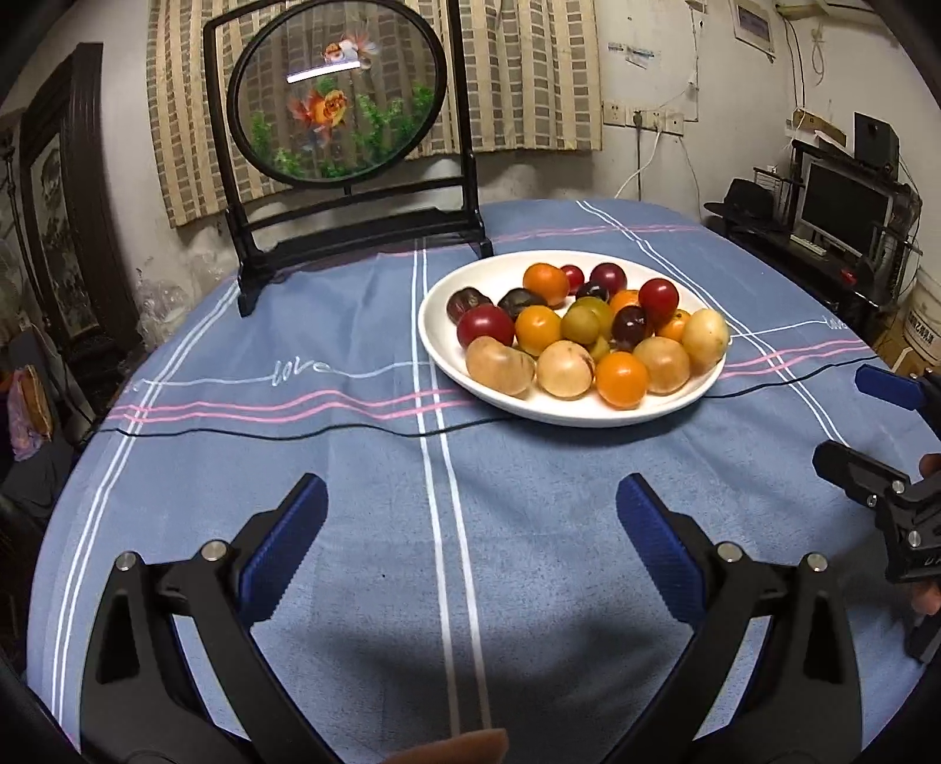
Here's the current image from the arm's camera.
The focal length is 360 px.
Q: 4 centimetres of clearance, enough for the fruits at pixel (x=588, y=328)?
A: yes
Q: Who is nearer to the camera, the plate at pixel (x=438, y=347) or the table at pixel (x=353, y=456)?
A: Of the two, the plate at pixel (x=438, y=347) and the table at pixel (x=353, y=456), the one nearest the camera is the table.
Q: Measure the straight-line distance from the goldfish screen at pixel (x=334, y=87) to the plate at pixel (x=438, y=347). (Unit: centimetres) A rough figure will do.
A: Going straight from the goldfish screen at pixel (x=334, y=87) to the plate at pixel (x=438, y=347) covers 40 centimetres.
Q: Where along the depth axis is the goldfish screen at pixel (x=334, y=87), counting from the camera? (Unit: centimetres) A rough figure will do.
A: The z-distance from the camera to the goldfish screen at pixel (x=334, y=87) is 34 centimetres.
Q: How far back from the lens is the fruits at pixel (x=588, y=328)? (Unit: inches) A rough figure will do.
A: The fruits at pixel (x=588, y=328) sits 9 inches from the camera.
